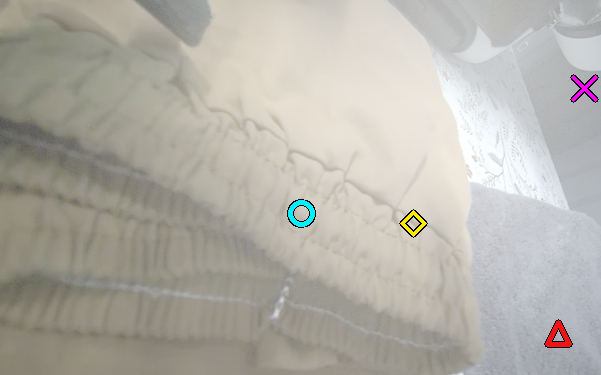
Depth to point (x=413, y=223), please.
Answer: About 0.120 m.
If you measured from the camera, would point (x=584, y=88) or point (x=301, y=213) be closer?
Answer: point (x=301, y=213)
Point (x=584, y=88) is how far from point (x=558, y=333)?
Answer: Close to 0.569 m.
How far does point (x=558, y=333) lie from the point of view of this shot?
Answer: It's roughly 0.183 m from the lens.
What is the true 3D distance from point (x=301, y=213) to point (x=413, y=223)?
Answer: Best guess: 0.053 m.
